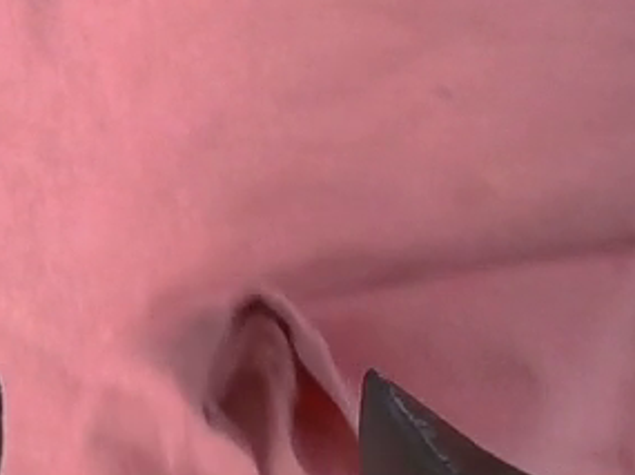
In this picture, how far from the camera is the spot at pixel column 272, row 462, in metres? Just the number.
0.211

Along the viewing direction, how far away is the spot at pixel column 355, row 219, in metres? Just the number.
0.205

the depth at the spot at pixel column 181, row 76, in metres? Just the number.
0.202

Give the depth of the spot at pixel column 286, row 74 relative to the camera. Report lengths in metres. Just the number.
0.202

Work out how far the spot at pixel column 286, row 74 is from the spot at pixel column 355, row 219. Report lengths in metres. Just the number.
0.037

Distance from camera to the spot at pixel column 451, row 389: does it exceed 0.1 m?
yes

I'd like the distance from the camera to the spot at pixel column 63, row 139. Report lengths in metres. Just the number.
0.204

How far from the camera would you say the spot at pixel column 324, row 373 is, in metres? Just the number.
0.205

